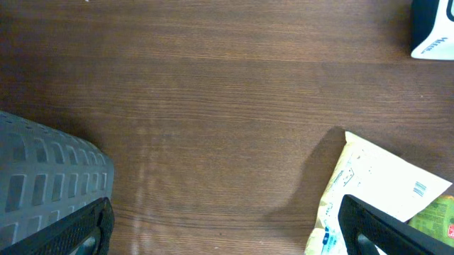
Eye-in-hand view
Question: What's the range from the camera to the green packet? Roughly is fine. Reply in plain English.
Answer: The depth at the green packet is 287 mm.

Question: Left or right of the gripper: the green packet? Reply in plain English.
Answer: Horizontally, the green packet is offset from the gripper to the right.

